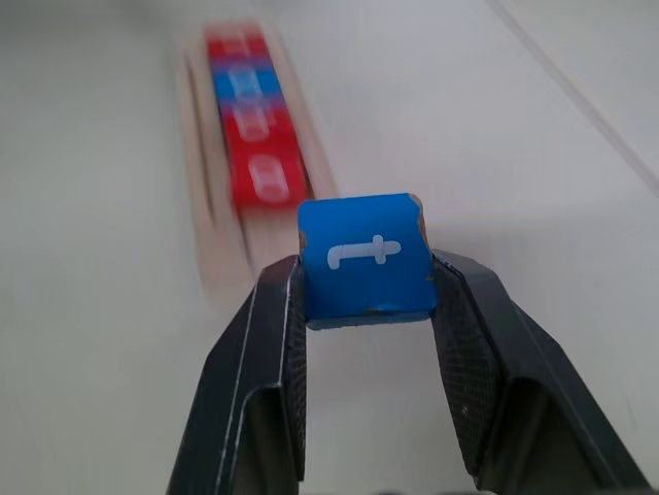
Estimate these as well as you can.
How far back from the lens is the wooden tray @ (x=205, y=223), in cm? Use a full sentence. Seen from the camera, the wooden tray @ (x=205, y=223) lies at a depth of 15.6 centimeters.
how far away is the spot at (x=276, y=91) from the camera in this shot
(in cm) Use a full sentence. The spot at (x=276, y=91) lies at roughly 19.7 centimeters from the camera.
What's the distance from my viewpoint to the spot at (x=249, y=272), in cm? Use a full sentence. The spot at (x=249, y=272) sits 14.7 centimeters from the camera.
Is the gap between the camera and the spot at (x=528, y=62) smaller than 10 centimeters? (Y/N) N
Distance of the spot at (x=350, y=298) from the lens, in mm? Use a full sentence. The distance from the camera to the spot at (x=350, y=298) is 92 millimeters.
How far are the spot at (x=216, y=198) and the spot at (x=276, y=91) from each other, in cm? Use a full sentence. The vector from the spot at (x=216, y=198) to the spot at (x=276, y=91) has a length of 7.0 centimeters.
